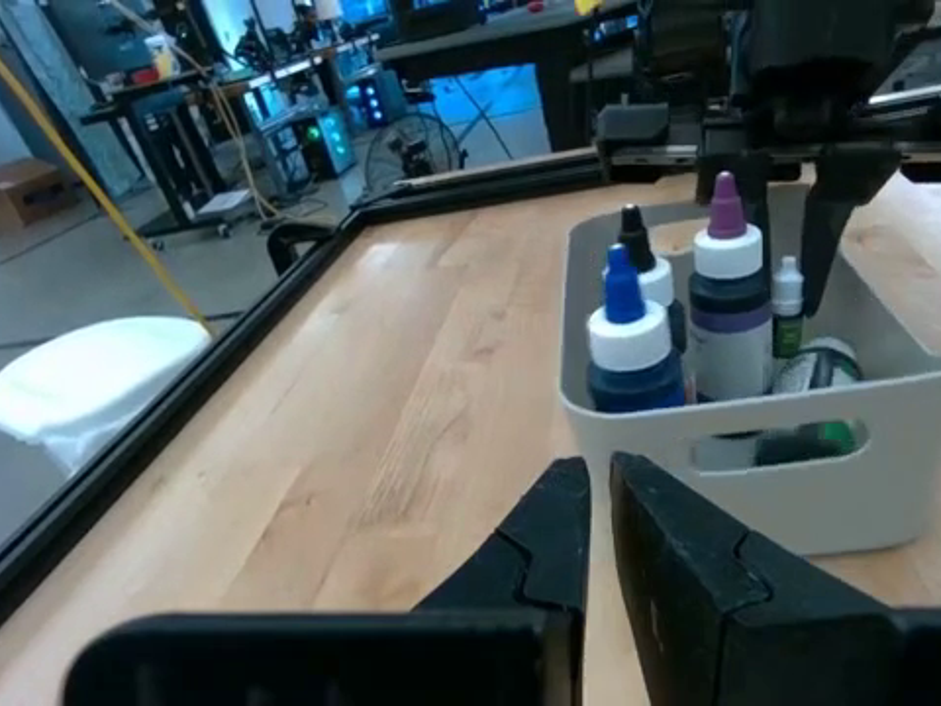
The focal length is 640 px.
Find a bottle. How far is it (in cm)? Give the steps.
Position in the image: (634, 361)
Endpoints: (589, 329), (667, 329)
Span in pixels = 667 - 589 = 78 px
Real span ~ 2.6 cm
Depth = focal length * real span / span in pixels = 640 * 2.6 / 78 = 21.3 cm
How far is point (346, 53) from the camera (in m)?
4.29
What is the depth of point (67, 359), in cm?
118.1
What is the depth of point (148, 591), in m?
0.30
